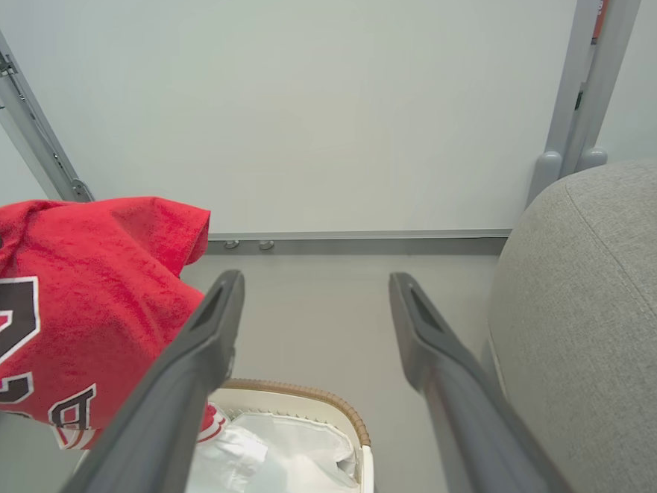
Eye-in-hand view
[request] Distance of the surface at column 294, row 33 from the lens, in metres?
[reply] about 0.578 metres
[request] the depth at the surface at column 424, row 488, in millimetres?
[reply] about 463 millimetres
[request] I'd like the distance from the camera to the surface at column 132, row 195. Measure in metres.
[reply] about 0.808 metres
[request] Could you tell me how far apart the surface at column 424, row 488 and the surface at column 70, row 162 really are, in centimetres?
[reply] about 91.6 centimetres
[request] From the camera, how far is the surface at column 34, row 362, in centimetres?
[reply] about 19.7 centimetres
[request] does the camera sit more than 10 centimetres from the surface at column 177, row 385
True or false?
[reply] false
